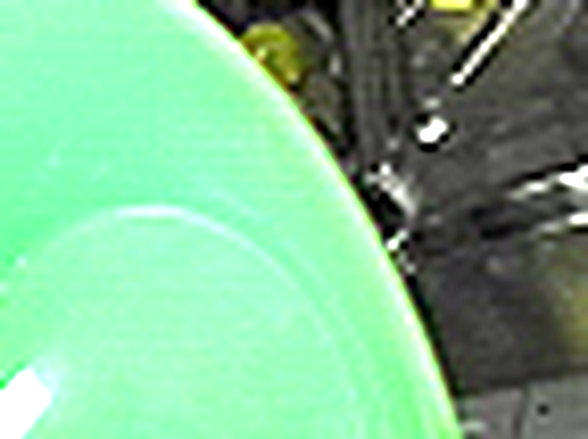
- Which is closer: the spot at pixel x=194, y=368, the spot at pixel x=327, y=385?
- the spot at pixel x=327, y=385
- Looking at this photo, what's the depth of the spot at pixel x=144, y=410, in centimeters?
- 17.8cm
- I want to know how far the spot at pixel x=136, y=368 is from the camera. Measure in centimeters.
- 17.8cm
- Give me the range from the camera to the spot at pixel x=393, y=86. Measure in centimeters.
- 68.9cm
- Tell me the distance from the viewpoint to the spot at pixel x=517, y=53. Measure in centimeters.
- 65.2cm
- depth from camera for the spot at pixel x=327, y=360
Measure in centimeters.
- 14.5cm
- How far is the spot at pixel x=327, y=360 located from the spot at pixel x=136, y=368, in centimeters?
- 5.5cm
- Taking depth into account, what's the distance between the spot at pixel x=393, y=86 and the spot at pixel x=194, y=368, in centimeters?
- 55.4cm
